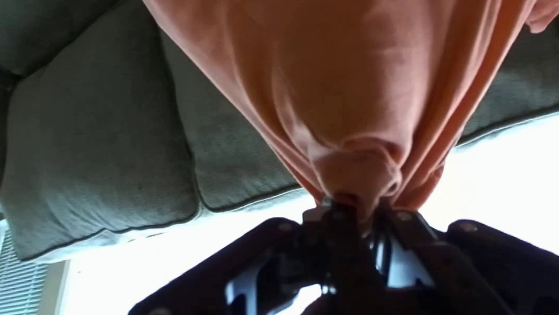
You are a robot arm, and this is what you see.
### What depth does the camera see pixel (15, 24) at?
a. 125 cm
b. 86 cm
b

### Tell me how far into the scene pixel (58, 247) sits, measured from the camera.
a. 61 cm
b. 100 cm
b

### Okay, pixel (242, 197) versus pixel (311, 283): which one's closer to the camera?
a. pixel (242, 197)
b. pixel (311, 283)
b

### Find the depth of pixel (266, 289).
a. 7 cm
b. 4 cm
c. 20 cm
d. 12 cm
d

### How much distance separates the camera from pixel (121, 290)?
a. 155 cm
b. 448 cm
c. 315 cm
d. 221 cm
a

